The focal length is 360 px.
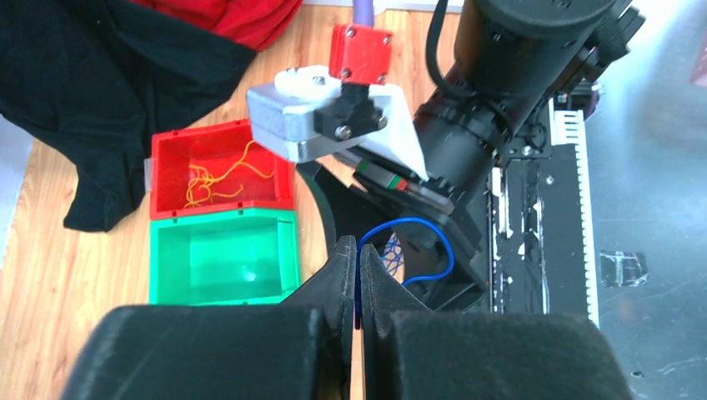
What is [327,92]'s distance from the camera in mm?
141

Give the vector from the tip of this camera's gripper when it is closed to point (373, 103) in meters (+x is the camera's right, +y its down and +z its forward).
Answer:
(0.006, -0.060, 0.000)

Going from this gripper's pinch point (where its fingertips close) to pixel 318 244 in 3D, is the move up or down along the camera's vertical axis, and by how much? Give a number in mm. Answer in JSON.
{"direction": "down", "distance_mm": 40}

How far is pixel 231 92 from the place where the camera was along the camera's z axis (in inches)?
22.28

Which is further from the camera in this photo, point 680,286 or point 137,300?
point 137,300

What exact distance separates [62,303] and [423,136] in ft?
2.008

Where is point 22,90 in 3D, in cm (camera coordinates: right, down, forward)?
(-39.6, -13.3, 41.8)

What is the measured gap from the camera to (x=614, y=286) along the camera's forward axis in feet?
1.509

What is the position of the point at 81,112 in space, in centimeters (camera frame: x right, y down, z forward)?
(-37.4, -12.2, 47.8)

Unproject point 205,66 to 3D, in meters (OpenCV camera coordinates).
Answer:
(-0.227, -0.202, 0.525)

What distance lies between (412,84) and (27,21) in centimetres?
47.1

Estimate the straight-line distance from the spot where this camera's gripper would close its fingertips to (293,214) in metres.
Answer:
0.353

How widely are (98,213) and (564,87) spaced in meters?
0.614

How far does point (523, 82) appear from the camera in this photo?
6.54 inches

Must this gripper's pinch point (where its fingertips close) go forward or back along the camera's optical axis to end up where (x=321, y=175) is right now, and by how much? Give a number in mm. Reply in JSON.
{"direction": "forward", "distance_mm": 54}

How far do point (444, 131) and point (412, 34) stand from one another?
1.406 ft

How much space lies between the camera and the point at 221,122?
1.859 ft

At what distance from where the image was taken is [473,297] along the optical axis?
0.733 feet

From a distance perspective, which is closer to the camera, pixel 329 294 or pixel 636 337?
pixel 329 294

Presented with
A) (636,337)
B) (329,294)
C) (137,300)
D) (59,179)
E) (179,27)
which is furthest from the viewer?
(59,179)

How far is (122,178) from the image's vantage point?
50.8 cm

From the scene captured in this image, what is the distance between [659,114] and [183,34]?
2.220 ft

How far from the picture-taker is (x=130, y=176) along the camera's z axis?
0.519 m

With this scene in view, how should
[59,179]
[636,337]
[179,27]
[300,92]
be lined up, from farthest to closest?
1. [59,179]
2. [179,27]
3. [636,337]
4. [300,92]

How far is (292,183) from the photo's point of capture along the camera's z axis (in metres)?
0.502

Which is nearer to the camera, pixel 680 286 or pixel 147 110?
pixel 680 286

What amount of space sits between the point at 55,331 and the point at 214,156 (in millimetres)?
347
